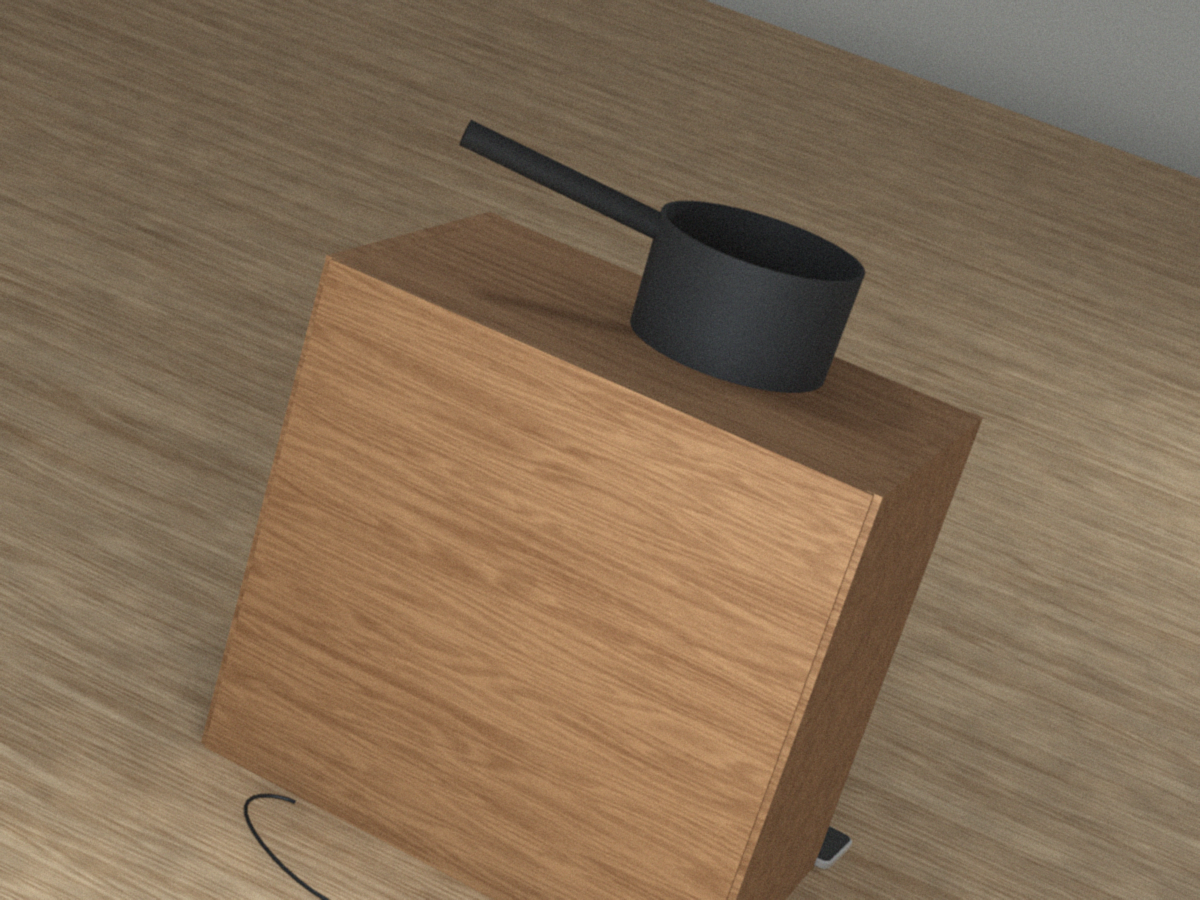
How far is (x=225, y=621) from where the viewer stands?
82.44 inches

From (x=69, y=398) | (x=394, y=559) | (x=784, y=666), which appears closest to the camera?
(x=784, y=666)

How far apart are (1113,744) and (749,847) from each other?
855 millimetres

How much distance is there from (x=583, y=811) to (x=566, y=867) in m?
0.052

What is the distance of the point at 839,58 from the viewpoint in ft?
20.086

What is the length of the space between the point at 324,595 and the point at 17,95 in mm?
1956

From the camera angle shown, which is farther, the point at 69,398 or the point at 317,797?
the point at 69,398

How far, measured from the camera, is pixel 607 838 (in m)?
1.736

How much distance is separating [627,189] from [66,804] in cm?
249.5

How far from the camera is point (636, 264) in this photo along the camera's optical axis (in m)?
3.630

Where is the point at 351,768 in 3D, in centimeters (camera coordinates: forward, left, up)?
(182.1, 20.2, -25.9)

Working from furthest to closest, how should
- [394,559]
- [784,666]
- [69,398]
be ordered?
[69,398], [394,559], [784,666]

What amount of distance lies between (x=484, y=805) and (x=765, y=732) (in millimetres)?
254

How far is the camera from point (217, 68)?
4.023 m

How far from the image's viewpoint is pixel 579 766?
1.732 meters

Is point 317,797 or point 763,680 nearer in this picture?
point 763,680

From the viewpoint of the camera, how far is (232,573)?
219.0 cm

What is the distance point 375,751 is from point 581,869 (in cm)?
19.5

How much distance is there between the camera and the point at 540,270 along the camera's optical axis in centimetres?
185.9

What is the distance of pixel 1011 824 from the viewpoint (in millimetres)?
2176

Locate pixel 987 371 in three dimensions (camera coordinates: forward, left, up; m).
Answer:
(3.647, -0.632, 0.128)

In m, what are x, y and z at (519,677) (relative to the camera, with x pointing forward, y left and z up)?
(1.737, 0.063, -0.177)
